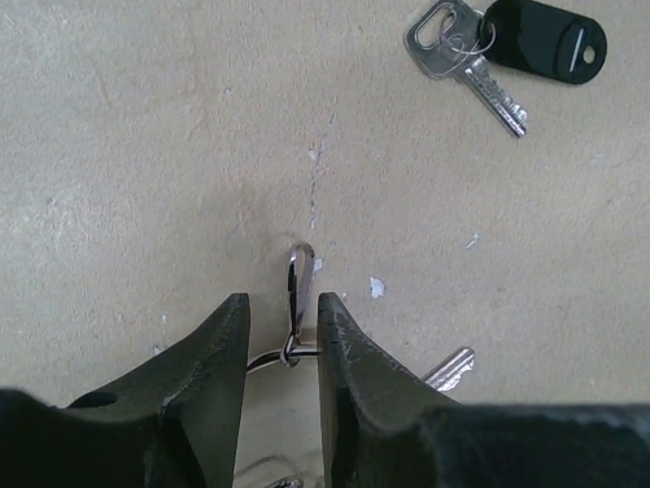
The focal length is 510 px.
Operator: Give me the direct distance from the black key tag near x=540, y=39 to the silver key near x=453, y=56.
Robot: 3.0 centimeters
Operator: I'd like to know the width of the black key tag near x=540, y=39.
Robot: 2.2 centimeters
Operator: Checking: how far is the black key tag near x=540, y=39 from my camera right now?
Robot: 16.6 centimeters
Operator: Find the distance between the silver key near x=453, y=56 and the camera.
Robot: 16.3 centimeters
